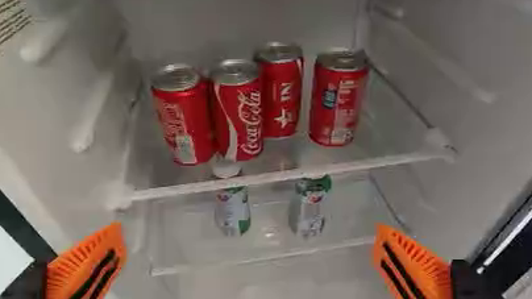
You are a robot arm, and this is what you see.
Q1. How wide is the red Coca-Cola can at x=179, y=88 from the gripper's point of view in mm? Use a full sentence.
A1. The red Coca-Cola can at x=179, y=88 is approximately 54 millimetres in width.

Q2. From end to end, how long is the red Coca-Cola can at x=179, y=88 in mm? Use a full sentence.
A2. A ruler laid along the red Coca-Cola can at x=179, y=88 would read about 112 millimetres.

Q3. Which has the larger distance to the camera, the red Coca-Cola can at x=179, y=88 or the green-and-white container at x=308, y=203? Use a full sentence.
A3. Of the two, the red Coca-Cola can at x=179, y=88 and the green-and-white container at x=308, y=203, the farther is the green-and-white container.

